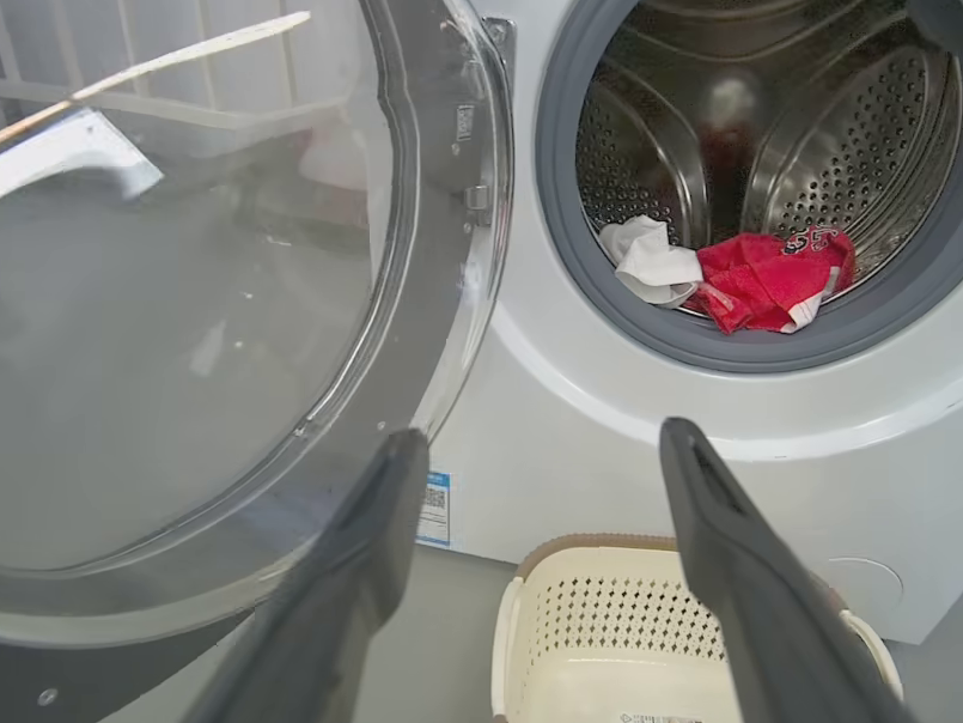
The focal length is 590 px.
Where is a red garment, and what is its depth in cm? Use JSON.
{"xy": [770, 278], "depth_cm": 48.0}
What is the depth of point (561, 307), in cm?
45.7
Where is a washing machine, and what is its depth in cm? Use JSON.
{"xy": [564, 47], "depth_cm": 36.7}
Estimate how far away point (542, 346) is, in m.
0.473
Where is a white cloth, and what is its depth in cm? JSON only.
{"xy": [659, 272], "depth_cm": 49.4}
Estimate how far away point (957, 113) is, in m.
0.382
